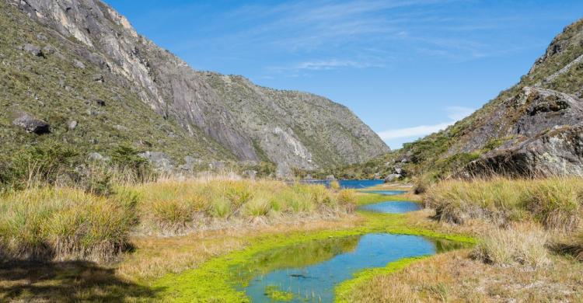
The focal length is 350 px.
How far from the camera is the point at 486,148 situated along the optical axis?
32156 mm

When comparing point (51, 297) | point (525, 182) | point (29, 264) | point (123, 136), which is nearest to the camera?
point (51, 297)

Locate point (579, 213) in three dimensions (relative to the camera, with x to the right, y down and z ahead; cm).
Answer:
(820, 176, 999)

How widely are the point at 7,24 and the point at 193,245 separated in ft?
208

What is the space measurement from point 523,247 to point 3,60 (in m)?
58.8

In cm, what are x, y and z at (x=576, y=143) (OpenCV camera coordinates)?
(1247, -36, 1537)

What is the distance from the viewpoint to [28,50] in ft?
172

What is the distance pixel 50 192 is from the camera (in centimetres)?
1045

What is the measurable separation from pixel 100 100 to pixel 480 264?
59.3 m

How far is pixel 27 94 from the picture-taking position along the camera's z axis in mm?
42469

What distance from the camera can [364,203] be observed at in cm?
2770

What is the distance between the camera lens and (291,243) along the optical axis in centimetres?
1268

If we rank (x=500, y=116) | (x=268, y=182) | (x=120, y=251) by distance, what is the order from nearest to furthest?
(x=120, y=251) → (x=268, y=182) → (x=500, y=116)

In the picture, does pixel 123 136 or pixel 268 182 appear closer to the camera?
pixel 268 182

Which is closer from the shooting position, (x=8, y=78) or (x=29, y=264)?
(x=29, y=264)

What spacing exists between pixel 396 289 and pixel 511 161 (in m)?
14.6

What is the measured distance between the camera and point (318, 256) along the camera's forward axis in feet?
35.7

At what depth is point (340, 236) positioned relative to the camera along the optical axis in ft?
46.1

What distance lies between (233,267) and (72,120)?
42.9 metres

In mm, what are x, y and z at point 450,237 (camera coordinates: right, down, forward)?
(5800, 3134, 12812)

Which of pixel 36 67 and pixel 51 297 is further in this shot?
pixel 36 67

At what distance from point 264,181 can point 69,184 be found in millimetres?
10053

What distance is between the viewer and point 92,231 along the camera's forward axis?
8.77 m
